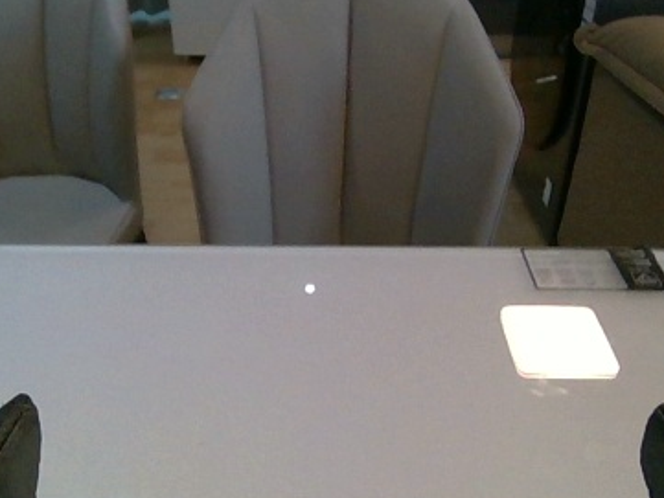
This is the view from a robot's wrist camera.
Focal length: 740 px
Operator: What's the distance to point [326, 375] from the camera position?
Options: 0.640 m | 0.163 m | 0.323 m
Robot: 0.640 m
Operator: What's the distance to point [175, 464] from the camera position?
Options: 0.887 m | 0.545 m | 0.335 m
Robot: 0.545 m
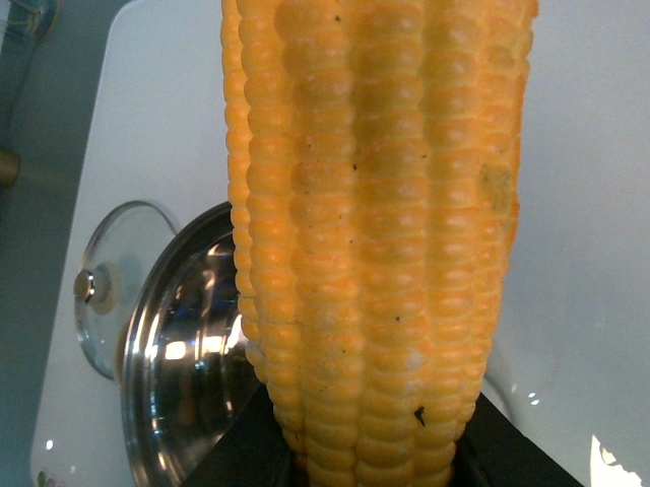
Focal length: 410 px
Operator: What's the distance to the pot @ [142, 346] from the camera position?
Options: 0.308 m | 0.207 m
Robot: 0.308 m
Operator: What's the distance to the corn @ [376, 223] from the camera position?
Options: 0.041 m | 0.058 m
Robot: 0.058 m
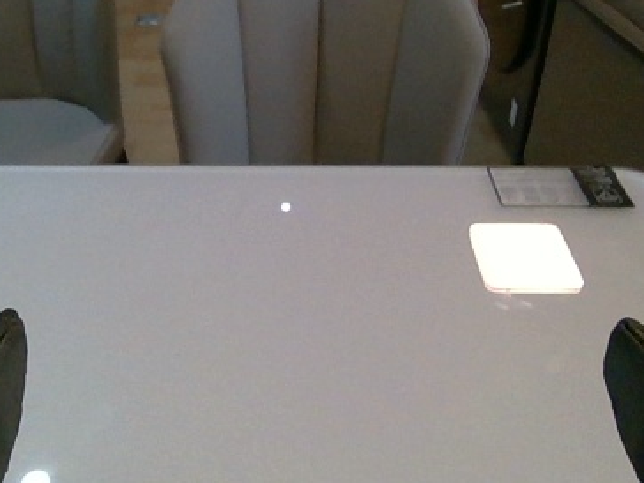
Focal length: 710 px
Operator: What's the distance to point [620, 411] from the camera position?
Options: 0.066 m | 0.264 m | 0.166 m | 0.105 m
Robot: 0.105 m
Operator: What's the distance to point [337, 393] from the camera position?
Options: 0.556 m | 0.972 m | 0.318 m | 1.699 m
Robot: 0.556 m
